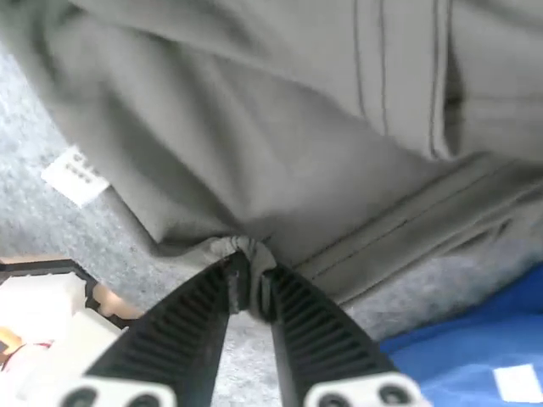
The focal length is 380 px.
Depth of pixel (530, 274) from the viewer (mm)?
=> 168 millimeters
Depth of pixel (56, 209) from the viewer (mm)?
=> 195 millimeters
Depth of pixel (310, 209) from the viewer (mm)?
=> 149 millimeters
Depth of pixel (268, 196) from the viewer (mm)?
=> 149 millimeters
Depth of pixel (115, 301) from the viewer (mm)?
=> 227 millimeters
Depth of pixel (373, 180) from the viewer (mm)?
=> 142 millimeters
